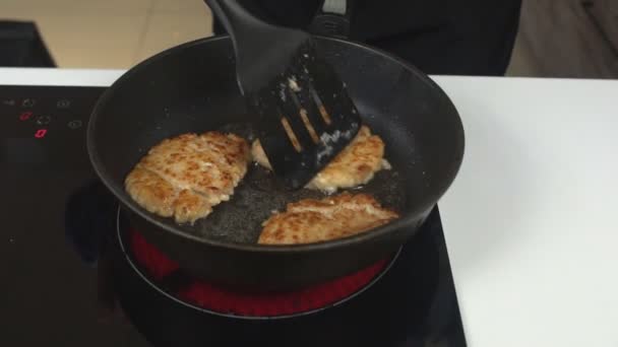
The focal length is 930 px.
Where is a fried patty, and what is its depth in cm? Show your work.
Pixel: (324, 219)
Opposite edges: (262, 230), (395, 212)
Apparent size = √((395 - 262)² + (230 - 212)²) = 134 px
Physical size ≈ 10.1 cm
Distance = focal length × physical size / apparent size = 930 × 10.1 / 134 = 70.1 cm
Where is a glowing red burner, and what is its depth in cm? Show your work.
Pixel: (253, 300)
Opposite edges: (135, 258), (365, 286)
Apparent size = √((365 - 135)² + (286 - 258)²) = 232 px
Physical size ≈ 16.3 cm
Distance = focal length × physical size / apparent size = 930 × 16.3 / 232 = 65.3 cm
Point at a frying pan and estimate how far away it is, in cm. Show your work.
Pixel: (240, 218)
Opposite edges: (87, 148), (456, 166)
Apparent size = √((456 - 87)² + (166 - 148)²) = 369 px
Physical size ≈ 29.5 cm
Distance = focal length × physical size / apparent size = 930 × 29.5 / 369 = 74.3 cm
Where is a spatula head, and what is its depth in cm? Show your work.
Pixel: (304, 117)
Opposite edges: (295, 189), (312, 41)
Apparent size = √((312 - 295)² + (189 - 41)²) = 149 px
Physical size ≈ 11.8 cm
Distance = focal length × physical size / apparent size = 930 × 11.8 / 149 = 73.7 cm
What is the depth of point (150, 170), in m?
0.737
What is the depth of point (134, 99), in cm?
74.0
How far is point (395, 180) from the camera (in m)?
0.762
